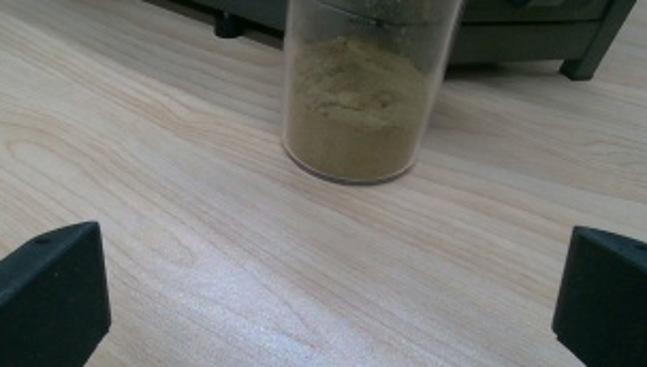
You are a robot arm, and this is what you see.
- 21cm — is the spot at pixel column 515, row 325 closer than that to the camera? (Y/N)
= Y
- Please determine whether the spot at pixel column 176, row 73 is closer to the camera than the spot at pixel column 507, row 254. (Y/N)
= N
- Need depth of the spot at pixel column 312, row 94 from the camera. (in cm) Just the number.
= 14.3
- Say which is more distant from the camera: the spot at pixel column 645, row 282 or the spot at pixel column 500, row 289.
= spot at pixel column 500, row 289
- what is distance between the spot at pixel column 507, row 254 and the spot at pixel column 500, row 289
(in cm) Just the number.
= 1.4
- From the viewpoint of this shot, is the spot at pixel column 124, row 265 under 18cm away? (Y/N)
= Y
